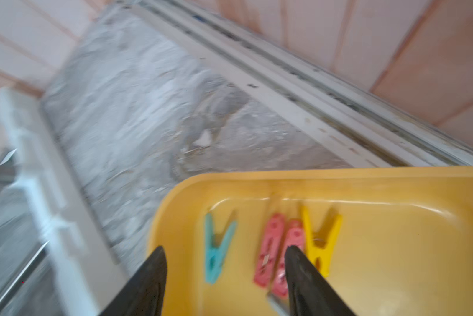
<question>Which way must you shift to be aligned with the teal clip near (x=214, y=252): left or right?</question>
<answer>Left.</answer>
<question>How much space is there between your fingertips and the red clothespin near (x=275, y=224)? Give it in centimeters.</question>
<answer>9 centimeters.</answer>
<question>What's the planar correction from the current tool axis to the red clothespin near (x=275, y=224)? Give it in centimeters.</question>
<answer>Right by 4 centimeters, down by 5 centimeters.</answer>
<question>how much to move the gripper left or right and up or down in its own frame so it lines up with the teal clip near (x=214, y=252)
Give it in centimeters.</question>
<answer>Left by 1 centimeter, down by 8 centimeters.</answer>
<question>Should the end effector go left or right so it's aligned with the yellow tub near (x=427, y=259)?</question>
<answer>Right.</answer>
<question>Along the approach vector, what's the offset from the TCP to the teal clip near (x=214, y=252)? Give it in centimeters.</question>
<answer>6 centimeters.</answer>
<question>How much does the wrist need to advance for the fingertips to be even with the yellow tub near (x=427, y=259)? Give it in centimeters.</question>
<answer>3 centimeters.</answer>
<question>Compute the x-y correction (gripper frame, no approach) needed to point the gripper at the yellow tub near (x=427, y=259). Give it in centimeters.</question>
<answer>Right by 15 centimeters, down by 5 centimeters.</answer>
